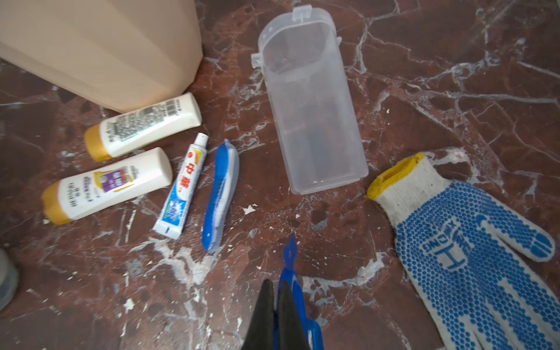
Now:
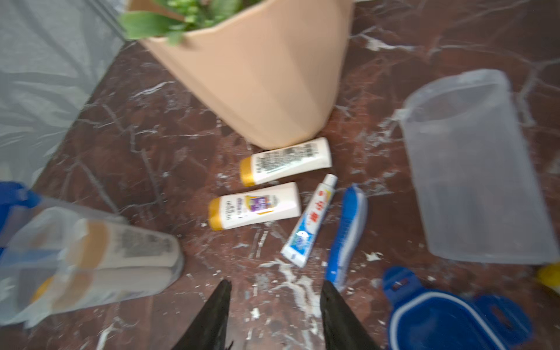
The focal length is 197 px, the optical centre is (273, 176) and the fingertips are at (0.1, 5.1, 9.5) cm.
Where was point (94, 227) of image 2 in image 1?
out of view
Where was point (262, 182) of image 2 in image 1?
[120, 154]
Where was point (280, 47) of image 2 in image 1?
out of view
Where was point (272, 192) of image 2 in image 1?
[130, 162]
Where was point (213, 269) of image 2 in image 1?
[67, 272]
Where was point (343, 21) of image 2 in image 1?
out of view
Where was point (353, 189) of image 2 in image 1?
[225, 146]
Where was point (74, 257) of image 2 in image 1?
out of view
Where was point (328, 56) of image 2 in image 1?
out of view
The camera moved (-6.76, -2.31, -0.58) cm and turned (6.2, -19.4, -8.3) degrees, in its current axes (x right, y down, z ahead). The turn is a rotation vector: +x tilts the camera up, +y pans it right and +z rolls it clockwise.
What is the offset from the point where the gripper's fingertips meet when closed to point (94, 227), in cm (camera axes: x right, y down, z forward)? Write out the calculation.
Same point in image 1: out of view, so can't triangulate
Depth by eye ~ 17.8 cm
Right of the camera ~ -16.2 cm
Down from the camera ~ 4.4 cm
Offset = (right, down, depth) - fingertips = (-16.2, 4.4, 17.8) - (0.1, 5.1, 9.5) = (-16.3, -0.7, 8.3) cm
Between the fingers? no
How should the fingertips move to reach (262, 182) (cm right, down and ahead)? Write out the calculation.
Same point in image 1: (120, 154)
Lens distortion: small
Corrected for the turn = (120, 154) rotated by (-6.2, 19.4, 8.3) degrees = (210, 164)
Disparity in x = 210 - 262 = -52 px
Pixels from centre = 210 - 273 = -63 px
Depth = (focal length * move right - pixels from centre * move ahead) / disparity = (197 * (-6.76) - (-63) * (-0.58)) / (-52) = (-1331.72 - 36.54) / (-52) = -1368.26 / (-52) = 26.3 cm
Right of the camera = (x - centre x) * depth / focal length = (262 - 273) * 26.3 / 197 = -1.5 cm
Down from the camera = (y - centre y) * depth / focal length = (182 - 176) * 26.3 / 197 = 0.8 cm
Offset = (right, down, depth) - fingertips = (-1.5, 0.8, 26.3) - (0.1, 5.1, 9.5) = (-1.6, -4.3, 16.8) cm
Between the fingers? no
